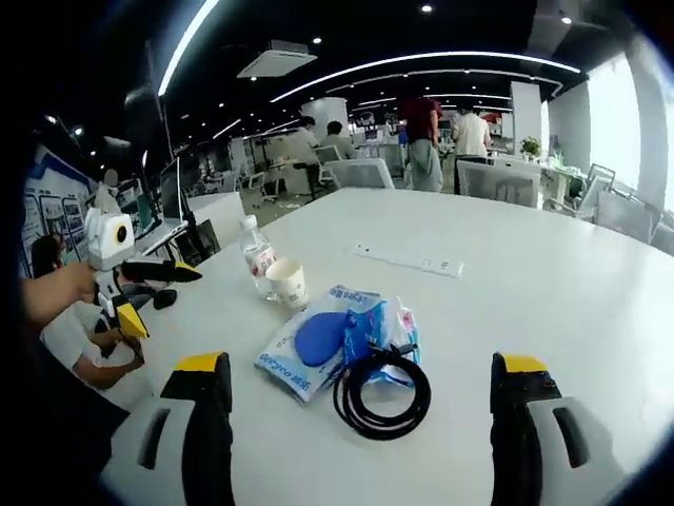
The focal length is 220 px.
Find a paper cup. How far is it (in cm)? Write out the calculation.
Pixel: (291, 284)
Edge pixels: (275, 292), (304, 276)
Span in pixels = sqrt((304 - 275)**2 + (292 - 276)**2) = 33 px
Real span ~ 6.1 cm
Depth = focal length * real span / span in pixels = 220 * 6.1 / 33 = 40.7 cm
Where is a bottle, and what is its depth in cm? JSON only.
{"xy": [256, 247], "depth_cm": 39.1}
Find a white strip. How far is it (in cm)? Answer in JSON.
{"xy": [348, 71], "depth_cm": 338.6}
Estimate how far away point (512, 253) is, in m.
0.480
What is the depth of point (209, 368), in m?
0.072
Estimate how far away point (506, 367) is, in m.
0.074
